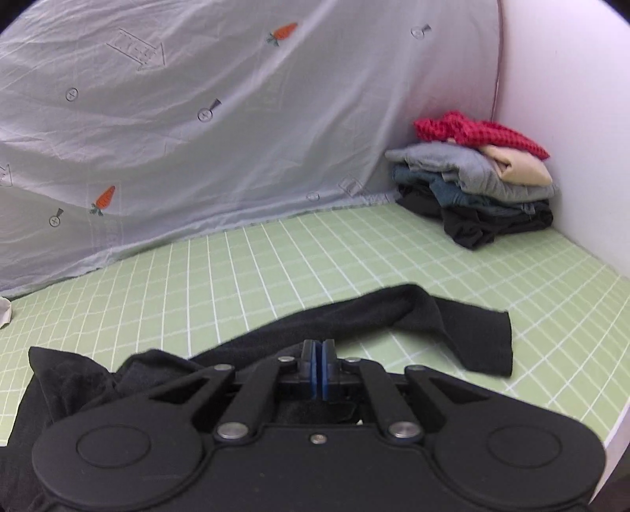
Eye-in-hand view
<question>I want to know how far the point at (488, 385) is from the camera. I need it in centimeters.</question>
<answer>25.5 cm</answer>
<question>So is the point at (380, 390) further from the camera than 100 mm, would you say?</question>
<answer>No</answer>
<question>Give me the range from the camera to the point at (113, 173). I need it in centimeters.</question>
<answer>44.3 cm</answer>
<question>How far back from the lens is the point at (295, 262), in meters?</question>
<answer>0.461 m</answer>
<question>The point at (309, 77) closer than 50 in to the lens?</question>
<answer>Yes</answer>
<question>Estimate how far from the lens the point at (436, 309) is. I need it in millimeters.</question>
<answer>303 mm</answer>
